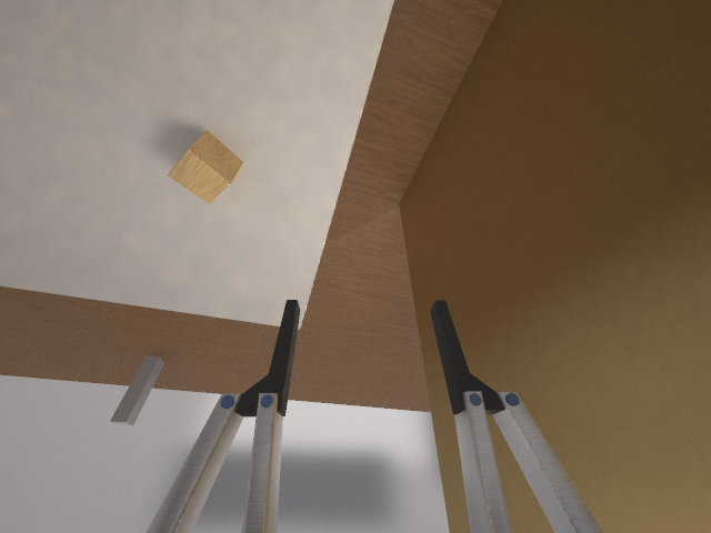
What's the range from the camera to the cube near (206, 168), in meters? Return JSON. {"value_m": 0.272}
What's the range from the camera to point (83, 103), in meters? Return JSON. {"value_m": 0.270}
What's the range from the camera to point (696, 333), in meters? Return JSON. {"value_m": 0.249}
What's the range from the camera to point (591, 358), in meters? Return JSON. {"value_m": 0.330}
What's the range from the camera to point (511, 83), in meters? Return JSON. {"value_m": 0.588}
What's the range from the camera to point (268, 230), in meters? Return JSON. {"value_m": 0.402}
